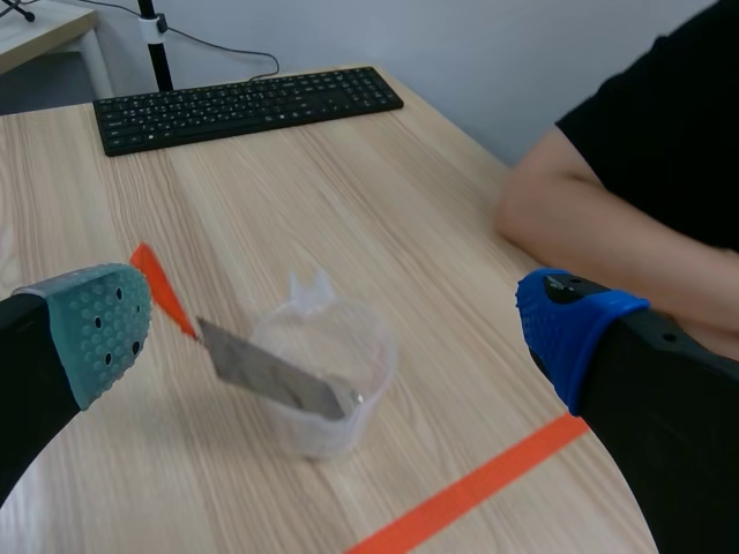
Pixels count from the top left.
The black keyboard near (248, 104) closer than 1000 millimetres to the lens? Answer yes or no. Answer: Yes
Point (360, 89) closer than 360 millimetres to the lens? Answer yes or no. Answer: No
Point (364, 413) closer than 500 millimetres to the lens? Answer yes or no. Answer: Yes
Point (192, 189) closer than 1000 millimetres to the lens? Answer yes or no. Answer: Yes
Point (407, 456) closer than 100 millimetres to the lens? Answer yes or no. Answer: No
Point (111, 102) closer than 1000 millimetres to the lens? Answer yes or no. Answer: Yes
